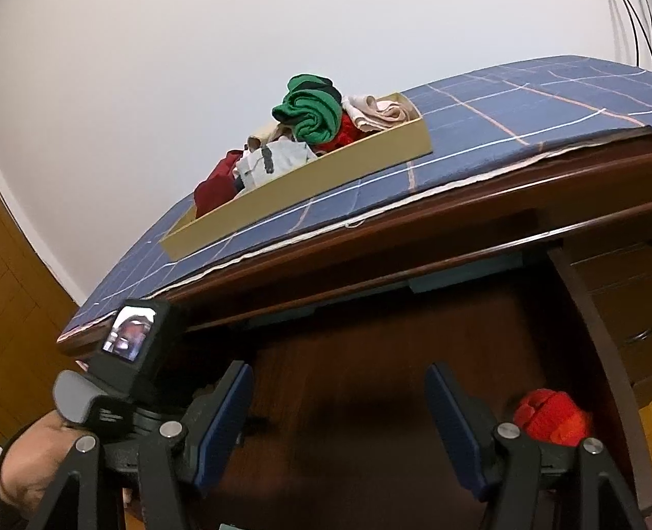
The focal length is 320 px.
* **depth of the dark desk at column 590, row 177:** 5.5 inches
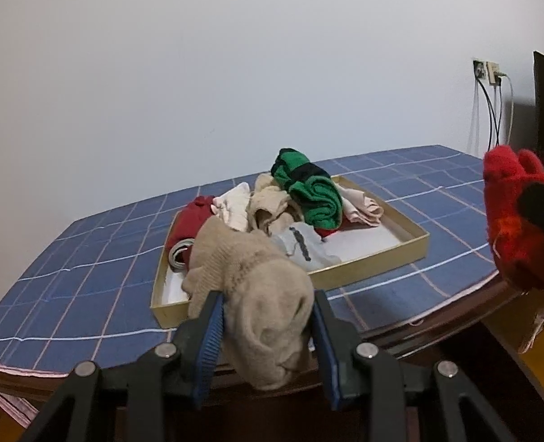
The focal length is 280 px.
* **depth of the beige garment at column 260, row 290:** 4.0 inches
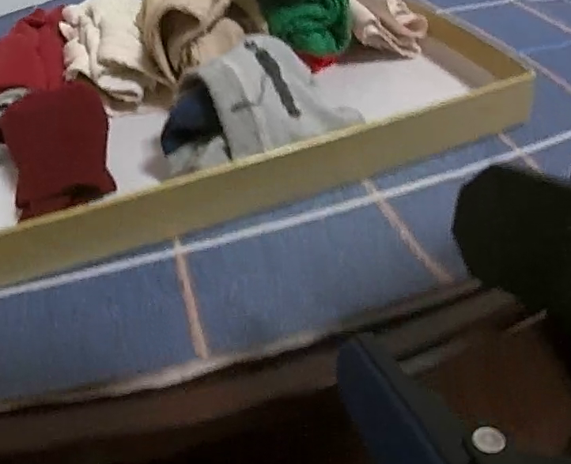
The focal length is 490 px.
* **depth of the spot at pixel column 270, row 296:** 7.3 inches
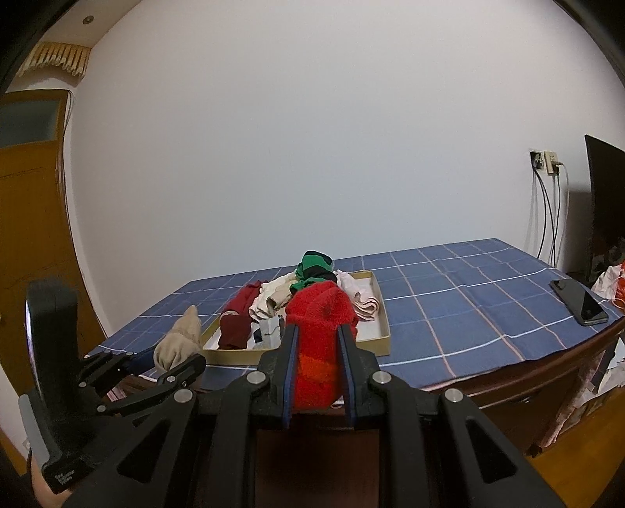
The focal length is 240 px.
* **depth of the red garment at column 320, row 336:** 4.5 inches
